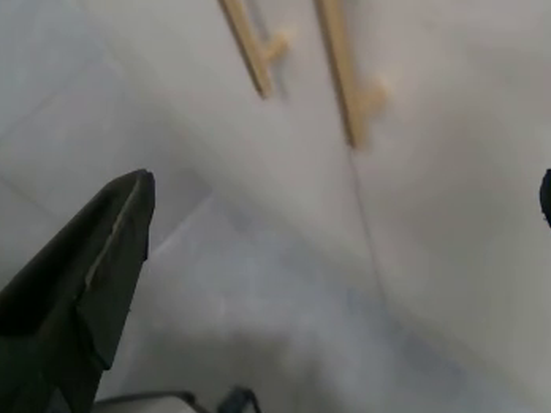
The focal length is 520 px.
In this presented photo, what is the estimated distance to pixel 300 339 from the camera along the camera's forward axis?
2.704 ft

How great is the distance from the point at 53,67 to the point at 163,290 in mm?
437

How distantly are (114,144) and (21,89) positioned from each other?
0.546ft

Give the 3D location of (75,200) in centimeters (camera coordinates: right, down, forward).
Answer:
(-29.8, -1.0, 79.7)

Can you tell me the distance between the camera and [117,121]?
776mm

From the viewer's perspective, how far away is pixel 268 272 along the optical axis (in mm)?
887

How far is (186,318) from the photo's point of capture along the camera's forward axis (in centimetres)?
91.0

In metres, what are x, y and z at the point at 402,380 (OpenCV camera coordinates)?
(0.186, 0.252, 0.740)

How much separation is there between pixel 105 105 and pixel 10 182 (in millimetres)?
163

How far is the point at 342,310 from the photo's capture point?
2.681 ft

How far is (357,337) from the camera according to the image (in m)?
0.792

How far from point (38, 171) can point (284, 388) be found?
47.7cm

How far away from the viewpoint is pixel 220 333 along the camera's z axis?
0.878 metres

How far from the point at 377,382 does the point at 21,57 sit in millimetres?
638

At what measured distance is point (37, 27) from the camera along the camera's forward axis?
62.2 cm

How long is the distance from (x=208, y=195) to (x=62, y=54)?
391mm

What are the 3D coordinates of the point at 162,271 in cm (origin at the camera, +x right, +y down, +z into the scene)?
(-20.3, 11.7, 96.0)

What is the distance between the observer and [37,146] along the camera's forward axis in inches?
27.80
